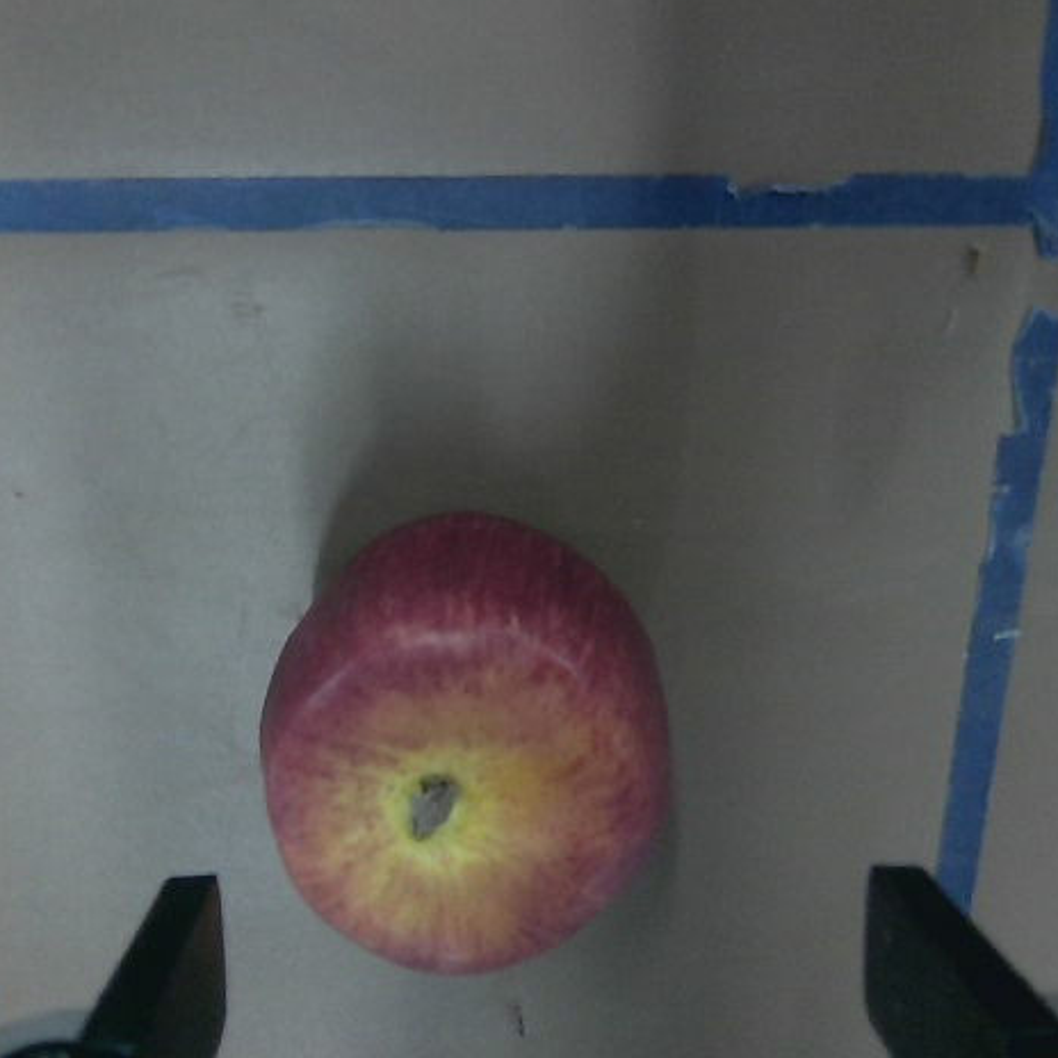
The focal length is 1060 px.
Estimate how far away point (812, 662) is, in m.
0.229
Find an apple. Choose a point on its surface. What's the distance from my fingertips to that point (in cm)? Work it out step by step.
Where the fingertips would meet: at (537, 894), depth ≈ 16.0 cm
Apple: at (466, 760), depth ≈ 17.4 cm
Forward = object depth - fingertip depth = 17.4 - 16.0 = 1.4 cm
Right of the fingertips ≈ -1.1 cm
Down from the fingertips ≈ -1.7 cm
Distance = sqrt(forward^2 + right^2 + down^2) = sqrt(1.4^2 + (-1.1)^2 + (-1.7)^2) = 2.5 cm
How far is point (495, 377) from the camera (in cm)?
20.9
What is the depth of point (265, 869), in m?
0.245
